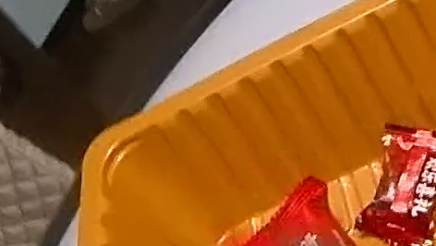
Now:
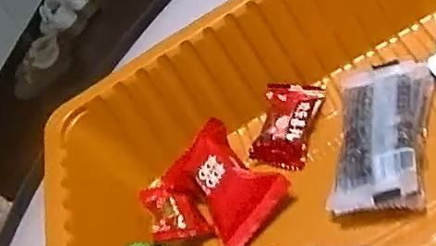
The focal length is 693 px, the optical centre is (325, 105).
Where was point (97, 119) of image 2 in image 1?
[152, 154]
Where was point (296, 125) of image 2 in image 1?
[424, 193]
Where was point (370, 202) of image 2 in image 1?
out of view
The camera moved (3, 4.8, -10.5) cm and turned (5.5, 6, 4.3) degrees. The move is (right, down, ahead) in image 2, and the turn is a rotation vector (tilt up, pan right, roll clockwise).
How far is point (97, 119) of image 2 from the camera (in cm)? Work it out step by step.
Same point in image 1: (152, 154)
Lens distortion: too large to triangulate
Estimated depth ≈ 39.2 cm
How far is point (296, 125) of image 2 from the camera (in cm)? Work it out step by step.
Same point in image 1: (424, 193)
Lens distortion: small
Corrected for the turn = (424, 193) rotated by (-5.5, -6, -4.3) degrees = (361, 255)
Disparity in y = 255 - 125 = 130 px
Pixels from centre = 255 - 105 = 150 px
Depth = (focal length × move down - pixels from centre × move ahead) / disparity = (693 × 4.8 - 150 × (-10.5)) / 130 = (3326.4 - (-1575)) / 130 = 4901.4 / 130 = 37.7 cm
